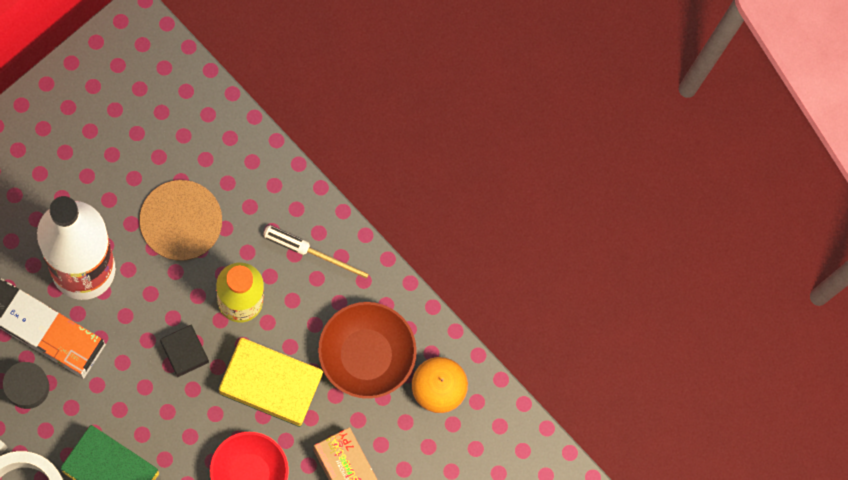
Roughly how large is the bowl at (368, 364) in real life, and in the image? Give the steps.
Real span ~ 11.4 cm
Endpoints: (368, 302), (368, 398)
Span in the image = 398 - 302 = 96 px
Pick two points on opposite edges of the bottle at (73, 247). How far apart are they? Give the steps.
Real span ~ 7.3 cm
Endpoints: (45, 259), (106, 235)
Span in the image = sqrt((106 - 45)**2 + (259 - 235)**2) = 66 px
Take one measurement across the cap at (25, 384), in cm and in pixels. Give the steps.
Real span ~ 5.5 cm
Endpoints: (15, 364), (36, 406)
Span in the image = sqrt((36 - 15)**2 + (406 - 364)**2) = 47 px
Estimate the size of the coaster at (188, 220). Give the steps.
Real span ~ 9.7 cm
Endpoints: (140, 220), (221, 220)
Span in the image = 221 - 140 = 81 px
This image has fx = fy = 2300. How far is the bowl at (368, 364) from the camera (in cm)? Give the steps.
Distance from the camera = focal length * real span / span in the image = 2300 * 11.4 / 96 = 273.1 cm
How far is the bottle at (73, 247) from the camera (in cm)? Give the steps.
Distance from the camera = focal length * real span / span in the image = 2300 * 7.3 / 66 = 254.4 cm
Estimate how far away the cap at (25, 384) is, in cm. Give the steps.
Distance from the camera = focal length * real span / span in the image = 2300 * 5.5 / 47 = 269.1 cm
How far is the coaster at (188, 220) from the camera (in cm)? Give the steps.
Distance from the camera = focal length * real span / span in the image = 2300 * 9.7 / 81 = 275.4 cm
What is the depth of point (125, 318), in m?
2.731
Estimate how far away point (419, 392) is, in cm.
269.0
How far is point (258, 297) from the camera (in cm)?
265.7
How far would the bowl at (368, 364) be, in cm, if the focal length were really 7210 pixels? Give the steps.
Distance from the camera = focal length * real span / span in the image = 7210 * 11.4 / 96 = 856.2 cm
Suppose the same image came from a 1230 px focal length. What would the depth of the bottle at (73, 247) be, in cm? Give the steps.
Distance from the camera = focal length * real span / span in the image = 1230 * 7.3 / 66 = 136.0 cm
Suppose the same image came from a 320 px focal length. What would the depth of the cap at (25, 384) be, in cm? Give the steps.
Distance from the camera = focal length * real span / span in the image = 320 * 5.5 / 47 = 37.4 cm
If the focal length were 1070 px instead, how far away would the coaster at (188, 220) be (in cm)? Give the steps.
Distance from the camera = focal length * real span / span in the image = 1070 * 9.7 / 81 = 128.1 cm
